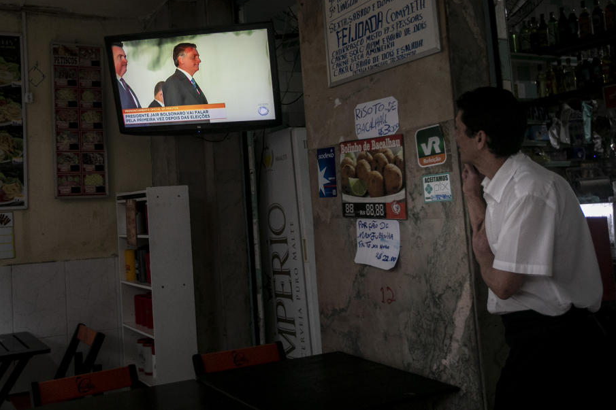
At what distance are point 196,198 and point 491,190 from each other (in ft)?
9.47

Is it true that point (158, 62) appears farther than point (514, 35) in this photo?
No

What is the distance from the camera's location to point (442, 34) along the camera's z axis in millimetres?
2374

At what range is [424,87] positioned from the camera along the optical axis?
2479 mm

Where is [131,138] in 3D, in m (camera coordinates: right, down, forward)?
(-1.43, -0.54, 4.93)

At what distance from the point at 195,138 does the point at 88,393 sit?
2.21 meters

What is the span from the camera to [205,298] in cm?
450

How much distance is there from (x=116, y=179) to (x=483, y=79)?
3337 millimetres

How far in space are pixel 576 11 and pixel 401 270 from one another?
14.1ft

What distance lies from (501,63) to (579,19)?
2964mm

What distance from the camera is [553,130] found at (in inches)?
206

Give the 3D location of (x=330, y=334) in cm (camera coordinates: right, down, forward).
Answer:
(12, 68, 317)

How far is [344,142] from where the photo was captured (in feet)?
9.80

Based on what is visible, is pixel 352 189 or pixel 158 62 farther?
pixel 158 62

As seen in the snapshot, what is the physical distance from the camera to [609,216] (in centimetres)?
459

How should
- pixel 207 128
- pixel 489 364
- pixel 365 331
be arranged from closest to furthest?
pixel 489 364, pixel 365 331, pixel 207 128

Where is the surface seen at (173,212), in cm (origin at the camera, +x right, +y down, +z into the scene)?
(-92, 5, 418)

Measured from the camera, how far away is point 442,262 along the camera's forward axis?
7.99 ft

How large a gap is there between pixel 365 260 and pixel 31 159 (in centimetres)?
298

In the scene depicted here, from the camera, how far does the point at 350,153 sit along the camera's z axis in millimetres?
2942

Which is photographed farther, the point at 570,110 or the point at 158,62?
the point at 570,110

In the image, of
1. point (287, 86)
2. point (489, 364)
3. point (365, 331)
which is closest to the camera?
point (489, 364)

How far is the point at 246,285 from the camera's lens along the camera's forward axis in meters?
4.59
